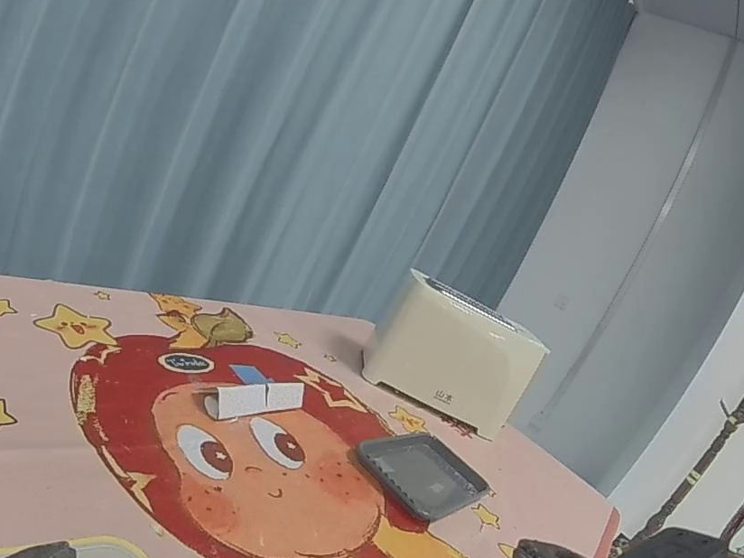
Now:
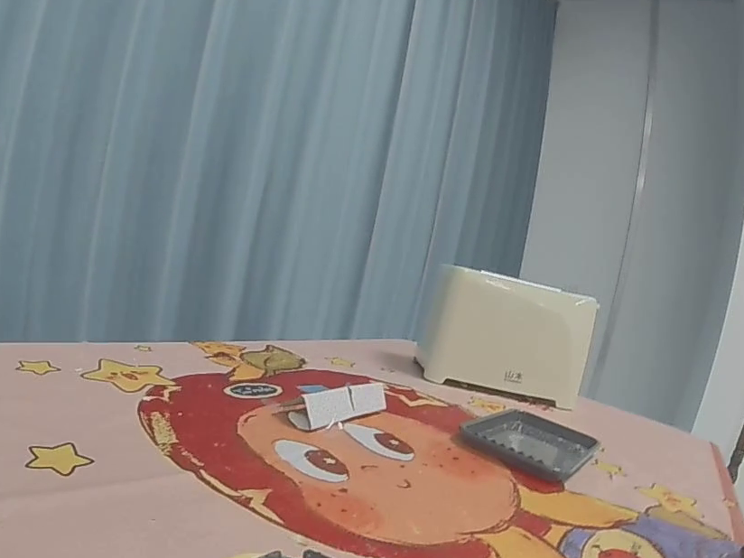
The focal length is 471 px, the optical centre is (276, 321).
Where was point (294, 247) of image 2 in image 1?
[294, 197]
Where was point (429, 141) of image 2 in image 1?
[460, 120]
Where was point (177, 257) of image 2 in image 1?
[174, 185]
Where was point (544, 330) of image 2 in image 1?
[486, 361]
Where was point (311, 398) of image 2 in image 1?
[227, 388]
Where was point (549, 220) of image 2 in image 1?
[562, 225]
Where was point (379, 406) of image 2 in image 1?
[295, 404]
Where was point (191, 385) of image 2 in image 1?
[131, 347]
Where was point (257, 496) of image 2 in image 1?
[141, 480]
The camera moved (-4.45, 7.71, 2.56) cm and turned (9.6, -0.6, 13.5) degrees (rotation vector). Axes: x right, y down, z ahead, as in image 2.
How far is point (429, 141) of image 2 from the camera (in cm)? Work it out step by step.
In image 1: (460, 120)
Lens distortion: too large to triangulate
Estimated depth ≈ 171.1 cm
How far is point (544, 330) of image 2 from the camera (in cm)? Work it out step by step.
In image 1: (486, 361)
Lens distortion: too large to triangulate
Estimated depth ≈ 57.7 cm
